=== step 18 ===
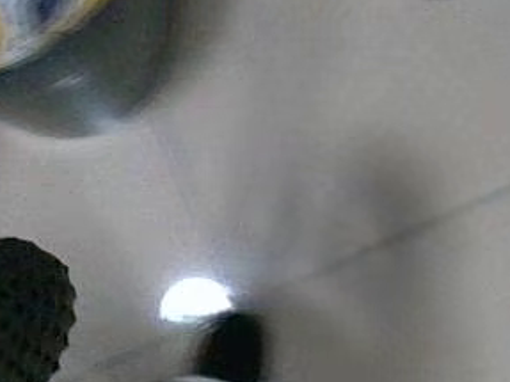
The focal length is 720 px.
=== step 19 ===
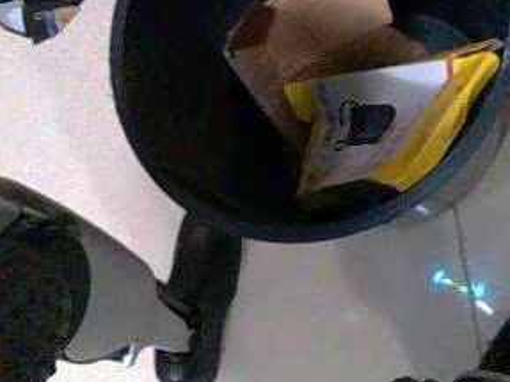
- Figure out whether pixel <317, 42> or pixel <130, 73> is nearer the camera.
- pixel <130, 73>
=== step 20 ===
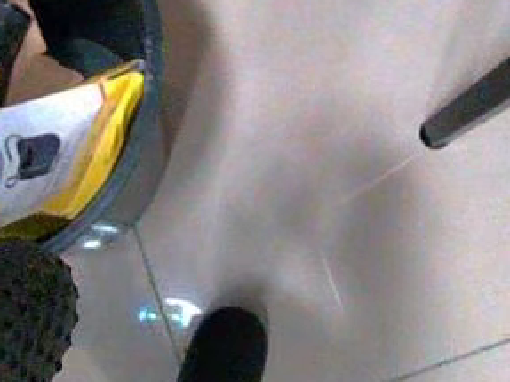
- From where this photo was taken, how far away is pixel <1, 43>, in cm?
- 52.8cm
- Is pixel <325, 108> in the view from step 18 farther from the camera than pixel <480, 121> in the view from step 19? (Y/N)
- Y
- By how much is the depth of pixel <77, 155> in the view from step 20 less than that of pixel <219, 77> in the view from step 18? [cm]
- 16.7cm
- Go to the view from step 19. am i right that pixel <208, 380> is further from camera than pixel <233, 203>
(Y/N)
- Y
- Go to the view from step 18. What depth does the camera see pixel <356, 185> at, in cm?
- 62.0cm
